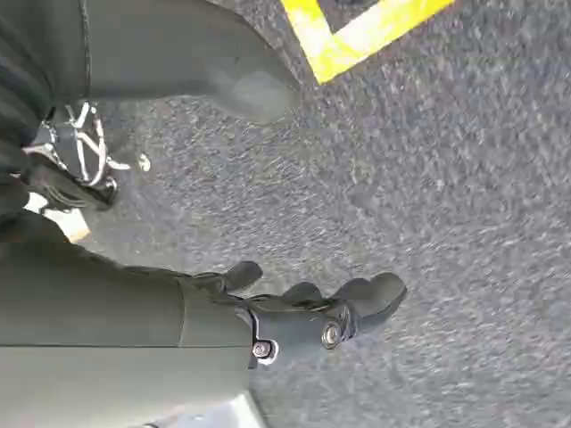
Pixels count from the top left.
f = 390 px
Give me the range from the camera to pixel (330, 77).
65.5 cm.

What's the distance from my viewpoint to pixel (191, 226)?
102.7 cm.

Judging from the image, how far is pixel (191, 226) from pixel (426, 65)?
70.0 cm.

